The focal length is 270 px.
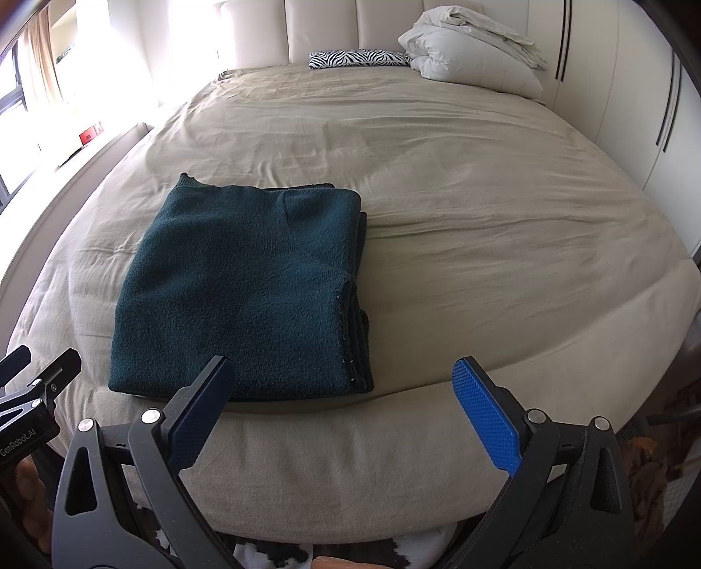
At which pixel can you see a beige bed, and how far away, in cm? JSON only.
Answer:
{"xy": [460, 210], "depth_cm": 31.0}

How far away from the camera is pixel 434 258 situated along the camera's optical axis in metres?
0.26

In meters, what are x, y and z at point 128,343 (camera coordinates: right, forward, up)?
(-0.179, 0.168, -0.052)

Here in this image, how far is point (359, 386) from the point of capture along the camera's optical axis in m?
0.15

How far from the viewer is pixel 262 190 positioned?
29.4 cm

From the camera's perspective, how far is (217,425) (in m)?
0.17

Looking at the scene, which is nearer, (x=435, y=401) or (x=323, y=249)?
(x=435, y=401)

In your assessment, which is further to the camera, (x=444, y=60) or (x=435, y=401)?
(x=444, y=60)

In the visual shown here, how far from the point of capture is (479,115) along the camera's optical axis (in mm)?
580

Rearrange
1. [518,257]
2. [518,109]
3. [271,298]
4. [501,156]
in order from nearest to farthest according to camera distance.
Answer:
1. [271,298]
2. [518,257]
3. [501,156]
4. [518,109]

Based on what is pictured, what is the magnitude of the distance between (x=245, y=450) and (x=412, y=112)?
2.333 ft

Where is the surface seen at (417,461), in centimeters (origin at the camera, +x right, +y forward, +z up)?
(4.9, 14.7, -12.1)

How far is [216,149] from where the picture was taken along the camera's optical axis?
46.3 centimetres

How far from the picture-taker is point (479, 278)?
244 millimetres

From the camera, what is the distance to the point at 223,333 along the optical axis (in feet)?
0.58

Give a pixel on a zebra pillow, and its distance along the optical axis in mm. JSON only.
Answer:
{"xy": [357, 58], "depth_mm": 1134}

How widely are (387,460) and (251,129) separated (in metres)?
0.63

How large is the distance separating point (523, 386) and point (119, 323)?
0.35 m

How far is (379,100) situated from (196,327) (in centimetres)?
73.4

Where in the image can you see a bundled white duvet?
[473,53]

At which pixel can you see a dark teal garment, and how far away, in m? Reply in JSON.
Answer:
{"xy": [246, 289], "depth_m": 0.203}
